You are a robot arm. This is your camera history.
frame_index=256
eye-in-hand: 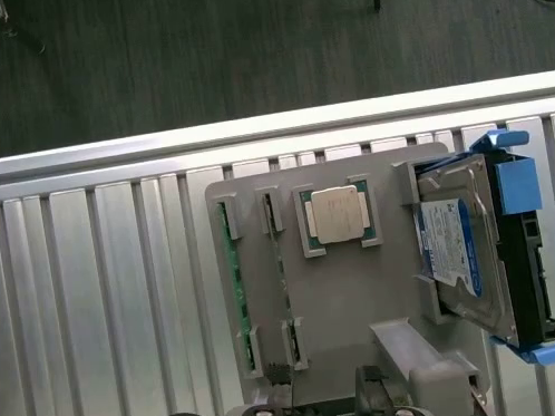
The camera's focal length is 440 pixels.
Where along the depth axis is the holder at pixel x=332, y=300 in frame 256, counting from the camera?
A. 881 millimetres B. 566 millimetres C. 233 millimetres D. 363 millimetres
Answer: D.
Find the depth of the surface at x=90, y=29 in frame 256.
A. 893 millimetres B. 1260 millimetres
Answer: B.
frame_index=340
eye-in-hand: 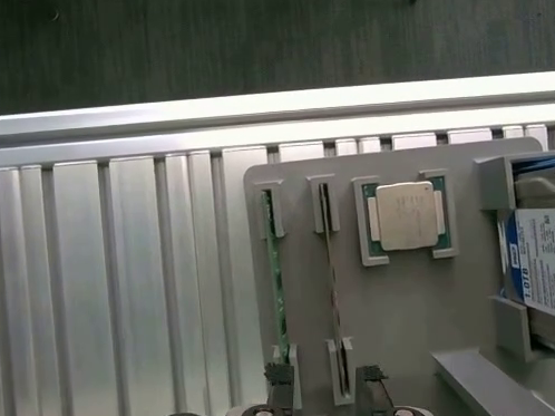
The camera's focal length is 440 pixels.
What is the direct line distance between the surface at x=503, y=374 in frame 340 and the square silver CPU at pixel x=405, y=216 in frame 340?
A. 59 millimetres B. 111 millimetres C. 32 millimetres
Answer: B.
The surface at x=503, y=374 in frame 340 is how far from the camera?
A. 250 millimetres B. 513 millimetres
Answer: A.
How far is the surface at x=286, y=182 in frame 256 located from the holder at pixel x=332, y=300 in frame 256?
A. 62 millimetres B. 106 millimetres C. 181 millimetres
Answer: B.
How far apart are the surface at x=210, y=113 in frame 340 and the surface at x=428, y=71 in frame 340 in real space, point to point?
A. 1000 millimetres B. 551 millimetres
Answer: A.
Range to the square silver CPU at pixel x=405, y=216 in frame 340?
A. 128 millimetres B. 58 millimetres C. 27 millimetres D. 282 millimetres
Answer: D.
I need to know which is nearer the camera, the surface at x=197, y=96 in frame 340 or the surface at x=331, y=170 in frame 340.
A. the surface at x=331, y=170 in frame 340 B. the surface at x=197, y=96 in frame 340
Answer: A.
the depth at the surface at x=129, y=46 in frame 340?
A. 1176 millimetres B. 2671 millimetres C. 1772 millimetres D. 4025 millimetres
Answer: A.
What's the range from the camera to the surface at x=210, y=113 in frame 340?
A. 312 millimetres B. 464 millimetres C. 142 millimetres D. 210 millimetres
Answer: A.
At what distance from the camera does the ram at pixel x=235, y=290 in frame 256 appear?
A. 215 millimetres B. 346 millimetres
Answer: B.
